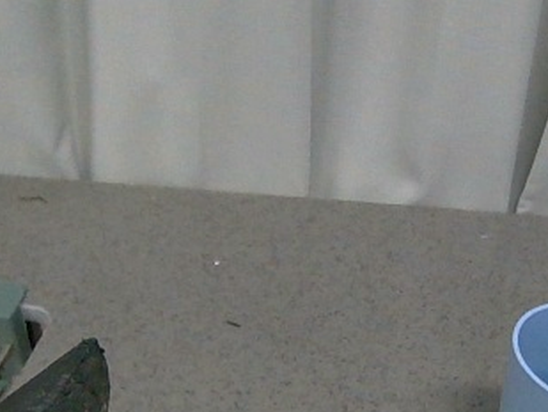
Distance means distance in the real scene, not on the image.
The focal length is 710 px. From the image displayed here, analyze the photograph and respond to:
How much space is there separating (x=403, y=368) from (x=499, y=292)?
0.412 feet

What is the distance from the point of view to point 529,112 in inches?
23.75

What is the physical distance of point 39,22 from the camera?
0.62m

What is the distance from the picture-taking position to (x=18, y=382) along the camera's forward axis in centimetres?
46.5

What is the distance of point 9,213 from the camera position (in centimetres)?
63.1

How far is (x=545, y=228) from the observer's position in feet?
2.06

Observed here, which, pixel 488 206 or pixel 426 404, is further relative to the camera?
pixel 488 206

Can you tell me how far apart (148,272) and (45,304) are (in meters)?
0.08

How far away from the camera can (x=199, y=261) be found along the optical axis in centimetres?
57.5

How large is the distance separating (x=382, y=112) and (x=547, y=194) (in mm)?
171

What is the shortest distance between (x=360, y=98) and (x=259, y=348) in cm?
24.6

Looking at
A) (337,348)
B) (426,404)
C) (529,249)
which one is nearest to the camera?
(426,404)

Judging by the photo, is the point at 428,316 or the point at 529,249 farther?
the point at 529,249

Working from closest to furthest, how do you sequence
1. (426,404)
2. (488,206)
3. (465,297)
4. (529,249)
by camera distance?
(426,404), (465,297), (529,249), (488,206)

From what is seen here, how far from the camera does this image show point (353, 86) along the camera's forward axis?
613mm

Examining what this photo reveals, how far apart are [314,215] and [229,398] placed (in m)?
0.23

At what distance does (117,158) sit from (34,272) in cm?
15.3

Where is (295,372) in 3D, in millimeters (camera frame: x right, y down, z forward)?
(15, 111, 471)

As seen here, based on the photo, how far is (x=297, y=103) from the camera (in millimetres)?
616

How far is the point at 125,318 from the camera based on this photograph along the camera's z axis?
0.52 m

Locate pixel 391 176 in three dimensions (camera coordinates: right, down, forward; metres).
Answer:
(0.109, -0.027, 0.649)

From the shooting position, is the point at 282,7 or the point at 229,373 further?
the point at 282,7

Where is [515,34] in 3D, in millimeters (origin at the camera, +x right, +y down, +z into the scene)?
(192, -136, 555)
